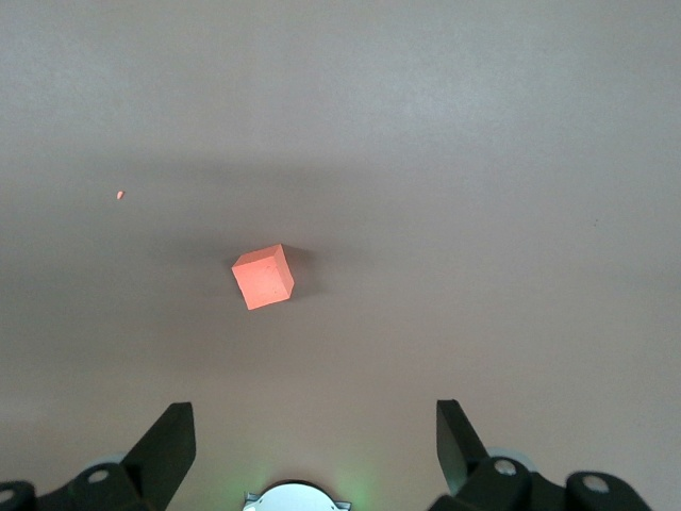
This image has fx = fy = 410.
### Find the orange block and give the pixel. Answer in JSON.
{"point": [263, 276]}

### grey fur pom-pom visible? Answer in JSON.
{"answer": false}

### How far away does the surface at (131, 159) sit from the point where this was shot, in inches? Answer in JSON.
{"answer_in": 21.5}

